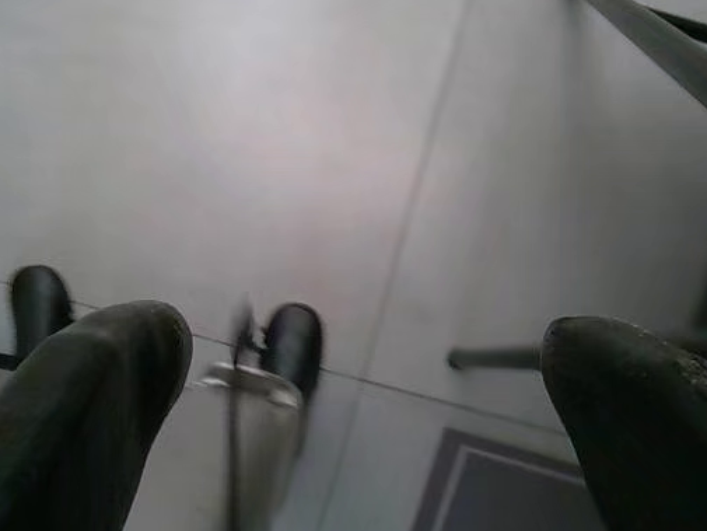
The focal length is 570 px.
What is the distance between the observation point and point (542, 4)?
2.044 feet

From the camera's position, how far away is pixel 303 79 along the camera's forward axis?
24.63 inches

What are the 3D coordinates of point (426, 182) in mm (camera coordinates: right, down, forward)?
(80, -91, 639)

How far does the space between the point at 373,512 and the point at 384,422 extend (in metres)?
0.112

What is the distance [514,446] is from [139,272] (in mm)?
480

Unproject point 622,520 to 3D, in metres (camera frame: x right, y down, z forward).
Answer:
(0.038, 0.036, 0.080)

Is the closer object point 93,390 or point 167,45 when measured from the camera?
point 93,390

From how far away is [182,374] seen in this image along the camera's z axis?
0.103 m

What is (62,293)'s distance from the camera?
0.631 metres

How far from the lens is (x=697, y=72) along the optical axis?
330mm

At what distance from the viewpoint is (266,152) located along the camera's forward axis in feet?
2.073

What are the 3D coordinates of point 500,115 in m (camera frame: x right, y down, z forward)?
(0.160, -0.164, 0.634)

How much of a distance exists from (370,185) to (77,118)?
1.102 feet

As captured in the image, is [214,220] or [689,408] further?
[214,220]

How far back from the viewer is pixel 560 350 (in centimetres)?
9.6

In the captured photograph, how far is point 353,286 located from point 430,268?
0.089m

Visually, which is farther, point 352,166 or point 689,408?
point 352,166

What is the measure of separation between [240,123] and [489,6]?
29.7 cm

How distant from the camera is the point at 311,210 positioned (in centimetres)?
63.9

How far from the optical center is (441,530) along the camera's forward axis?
67.2 cm

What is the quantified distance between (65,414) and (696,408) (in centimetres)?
7.2
